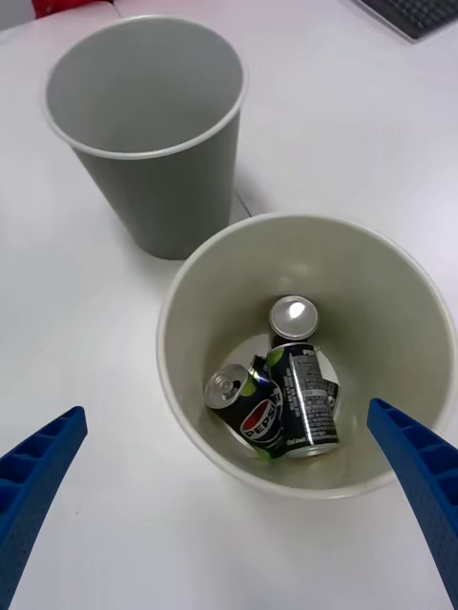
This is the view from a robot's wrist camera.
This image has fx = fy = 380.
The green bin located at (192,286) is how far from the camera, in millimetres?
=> ~309 mm
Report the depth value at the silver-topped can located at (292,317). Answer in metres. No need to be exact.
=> ~0.39 m
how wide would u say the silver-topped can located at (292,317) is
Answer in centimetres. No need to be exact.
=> ~5 cm
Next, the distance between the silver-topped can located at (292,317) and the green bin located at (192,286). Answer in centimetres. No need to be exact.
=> ~13 cm
